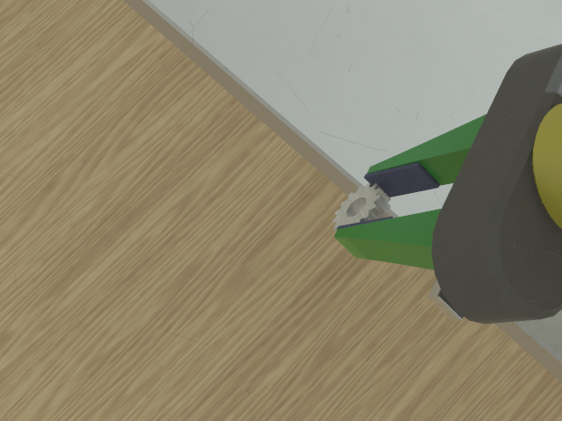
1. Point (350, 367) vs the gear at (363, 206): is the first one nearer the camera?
No.
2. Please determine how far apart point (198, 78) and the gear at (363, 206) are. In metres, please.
About 0.96 m.
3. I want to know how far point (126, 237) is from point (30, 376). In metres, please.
About 0.19 m.
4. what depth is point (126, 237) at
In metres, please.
About 1.48 m.
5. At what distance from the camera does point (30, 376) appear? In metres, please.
About 1.42 m.
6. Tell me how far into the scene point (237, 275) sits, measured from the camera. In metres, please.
About 1.46 m.
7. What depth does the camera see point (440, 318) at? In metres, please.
About 1.44 m.
